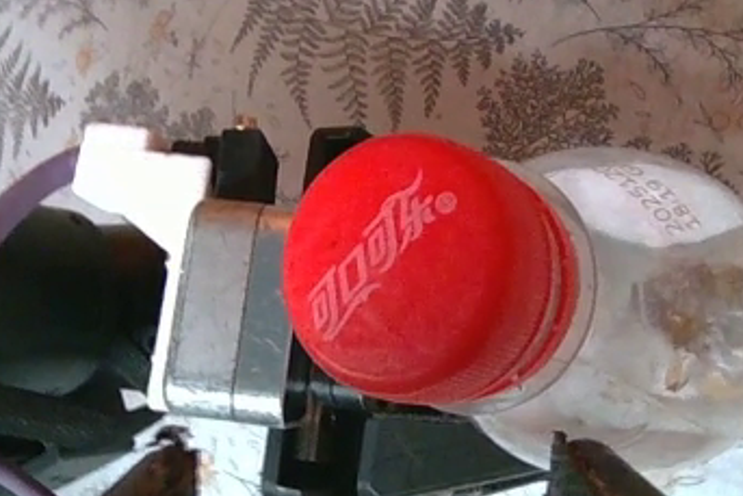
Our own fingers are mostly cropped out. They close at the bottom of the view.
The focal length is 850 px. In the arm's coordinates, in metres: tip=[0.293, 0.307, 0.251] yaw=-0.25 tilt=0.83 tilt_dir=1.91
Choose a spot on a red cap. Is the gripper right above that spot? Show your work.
Red cap: at (432, 271)
Spot straight below the gripper: (729, 399)
Offset right in the image ≈ 0.012 m (measured in the arm's xy plane; from this camera angle, the point appears left of the landing spot)
Offset up in the image ≈ 0.023 m
Image right, in the arm's axes = (cos(yaw), sin(yaw)) = (cos(-0.25), sin(-0.25)) = (0.969, -0.247)
Image up, in the arm's axes = (-sin(yaw), cos(yaw)) = (0.247, 0.969)
Move = offset right × image right + offset up × image up = 0.012 × (0.969, -0.247) + 0.023 × (0.247, 0.969) = (0.017, 0.019) m
Target = tip + move = (0.293, 0.307) + (0.017, 0.019) = (0.310, 0.326) m
Distance to move = √(0.017² + 0.019²) = 0.025 m
Lined up (within 0.02 m)? 0.025 ≥ 0.02, so no
